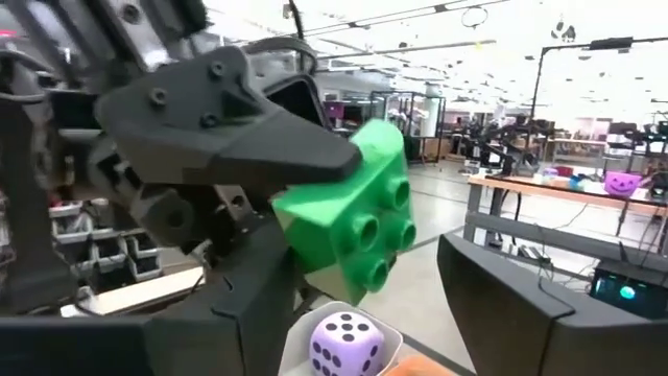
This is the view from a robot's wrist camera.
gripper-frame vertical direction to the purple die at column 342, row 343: down
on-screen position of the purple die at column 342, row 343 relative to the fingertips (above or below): below
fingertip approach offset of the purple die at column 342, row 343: 0.26 metres
